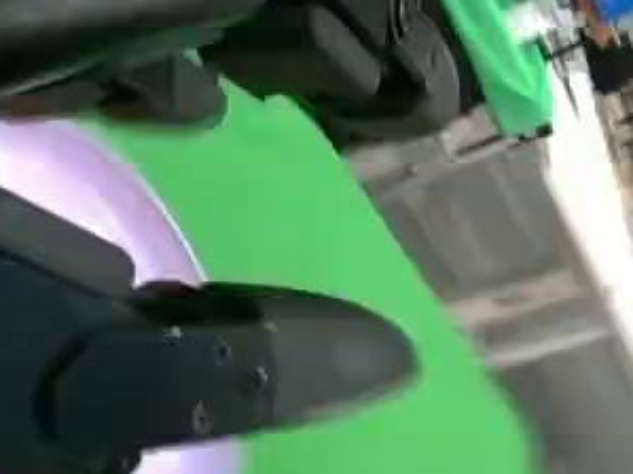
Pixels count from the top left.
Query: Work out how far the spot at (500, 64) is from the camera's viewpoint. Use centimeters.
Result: It's about 103.4 centimetres away.
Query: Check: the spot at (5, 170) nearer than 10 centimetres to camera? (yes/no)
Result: No.
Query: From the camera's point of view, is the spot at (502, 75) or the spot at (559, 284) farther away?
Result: The spot at (559, 284).
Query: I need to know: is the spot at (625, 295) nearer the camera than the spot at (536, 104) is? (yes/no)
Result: No.
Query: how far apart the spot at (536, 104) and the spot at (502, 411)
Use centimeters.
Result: 46.3 centimetres or so.
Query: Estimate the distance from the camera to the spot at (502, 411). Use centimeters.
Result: Looks like 75.4 centimetres.
